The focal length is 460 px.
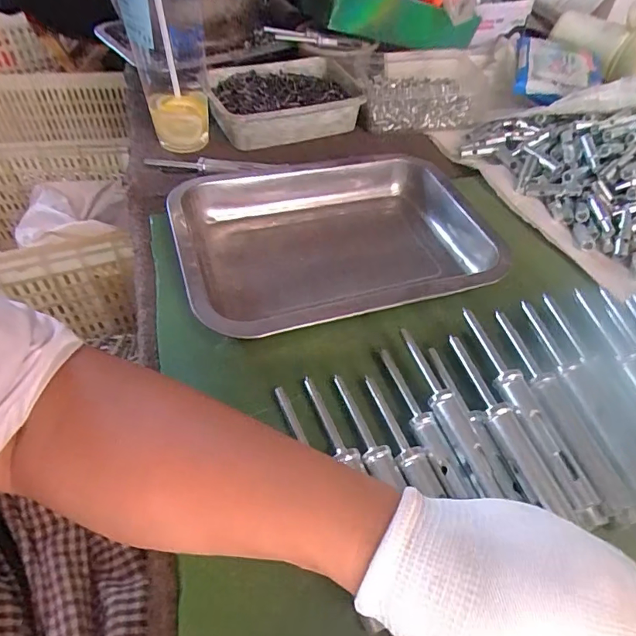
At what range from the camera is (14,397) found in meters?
0.245

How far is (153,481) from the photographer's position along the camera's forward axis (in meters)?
0.216

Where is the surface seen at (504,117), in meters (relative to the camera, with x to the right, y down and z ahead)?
(0.223, -0.240, 0.556)

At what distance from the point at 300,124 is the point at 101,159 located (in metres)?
0.793

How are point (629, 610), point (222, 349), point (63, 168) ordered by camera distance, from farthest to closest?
point (63, 168) > point (222, 349) > point (629, 610)

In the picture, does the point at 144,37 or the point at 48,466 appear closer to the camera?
the point at 48,466

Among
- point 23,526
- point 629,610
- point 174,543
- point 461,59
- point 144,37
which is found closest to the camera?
point 629,610

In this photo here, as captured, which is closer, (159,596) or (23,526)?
(159,596)

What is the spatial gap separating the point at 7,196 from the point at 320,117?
984 millimetres

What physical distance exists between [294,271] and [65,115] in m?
1.425

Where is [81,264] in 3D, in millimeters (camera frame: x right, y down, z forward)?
(-450, -102, 882)

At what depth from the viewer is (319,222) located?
0.450 metres

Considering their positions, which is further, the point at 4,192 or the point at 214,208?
the point at 4,192

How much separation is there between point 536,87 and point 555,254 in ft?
0.956

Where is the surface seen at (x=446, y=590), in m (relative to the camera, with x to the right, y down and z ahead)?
(0.046, 0.097, 0.165)

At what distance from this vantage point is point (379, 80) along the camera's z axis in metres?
0.611

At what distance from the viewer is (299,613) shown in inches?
9.37

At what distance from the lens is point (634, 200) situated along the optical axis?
0.455 meters

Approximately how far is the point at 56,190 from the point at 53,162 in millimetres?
116

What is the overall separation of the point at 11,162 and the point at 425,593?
4.316ft

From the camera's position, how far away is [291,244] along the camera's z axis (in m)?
0.421

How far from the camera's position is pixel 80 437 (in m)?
0.230

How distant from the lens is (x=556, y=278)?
1.330 feet
